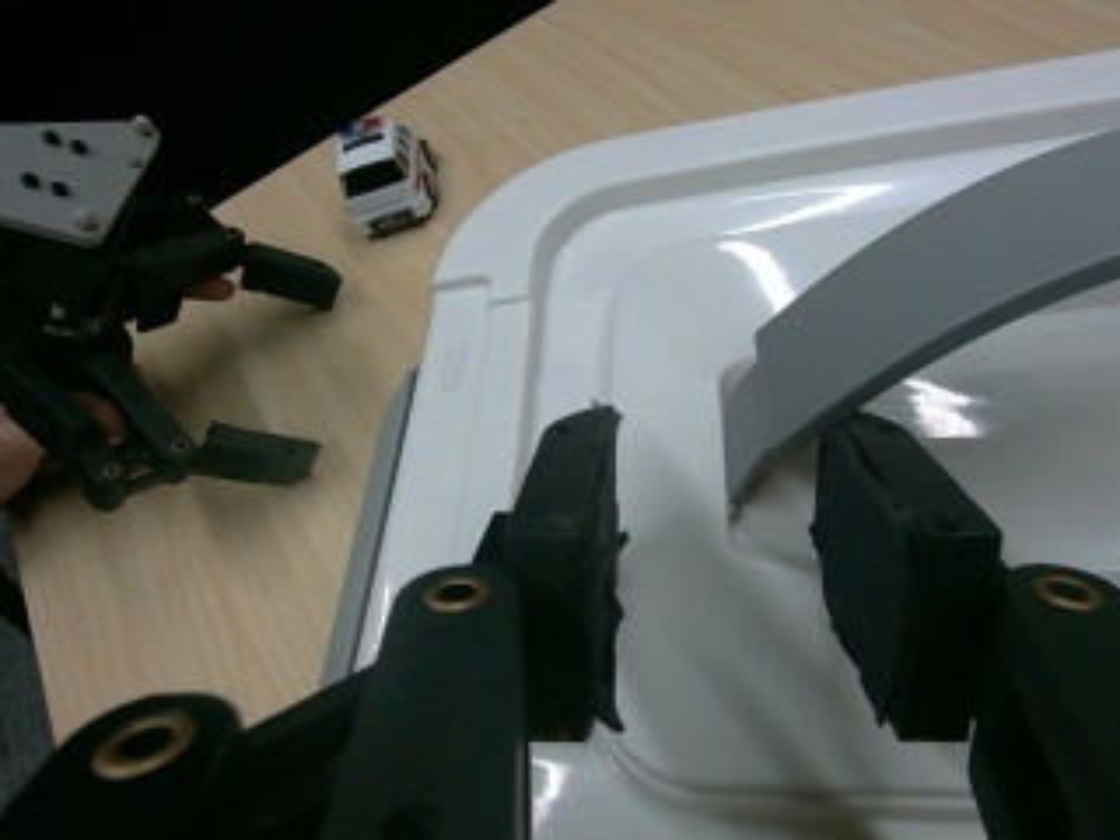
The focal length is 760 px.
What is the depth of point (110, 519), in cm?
31.7
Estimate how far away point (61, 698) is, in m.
0.276
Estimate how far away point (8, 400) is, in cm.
25.1
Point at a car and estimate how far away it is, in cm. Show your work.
Pixel: (383, 152)
Endpoints: (374, 118), (405, 229)
Size in the image = √((405 - 374)² + (229 - 118)²) = 115 px
Real size ≈ 5.4 cm
Distance from the camera = focal length · real size / size in the image = 760 · 5.4 / 115 = 35.7 cm
